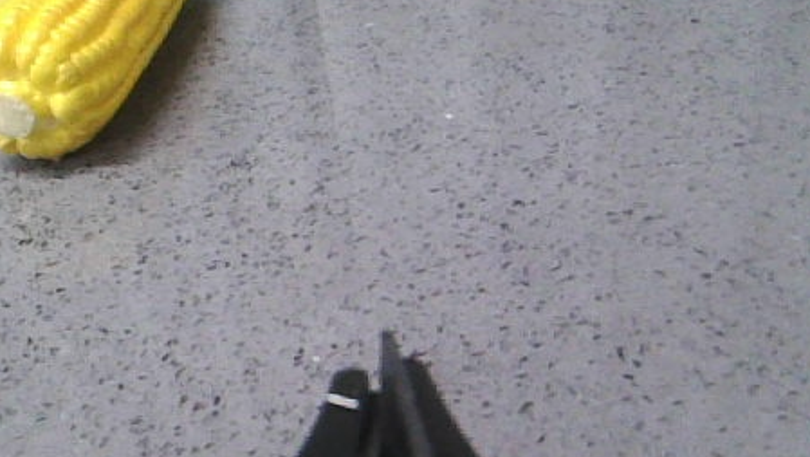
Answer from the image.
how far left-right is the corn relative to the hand Left: 9.8 cm
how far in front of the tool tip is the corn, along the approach ~15.5 cm
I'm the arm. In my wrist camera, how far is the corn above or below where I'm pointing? Up: 1.4 cm
